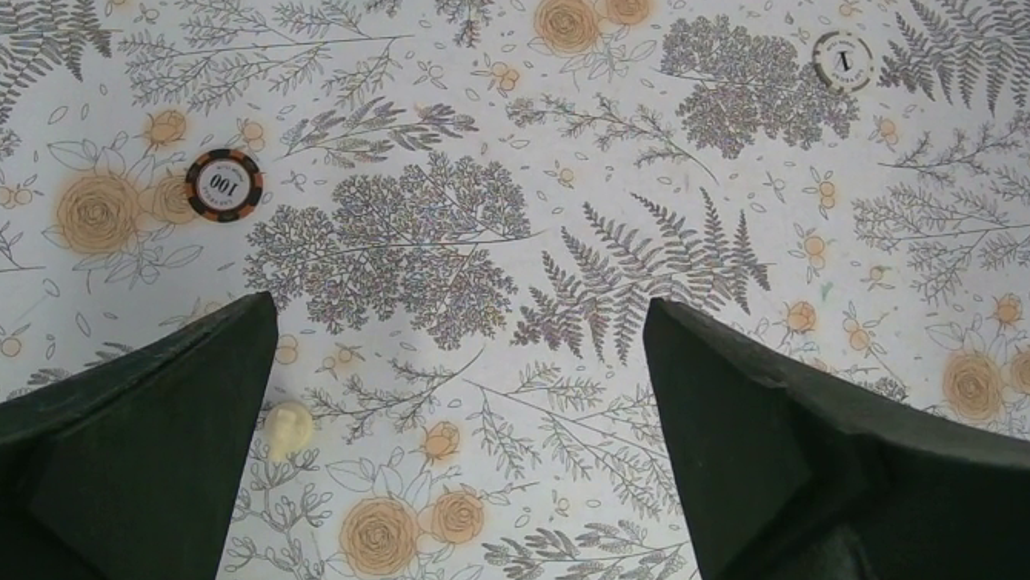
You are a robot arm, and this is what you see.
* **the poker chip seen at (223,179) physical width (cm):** 3.9
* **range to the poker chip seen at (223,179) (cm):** 35.0
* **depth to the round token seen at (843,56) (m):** 0.411
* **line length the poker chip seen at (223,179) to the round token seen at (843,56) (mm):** 379
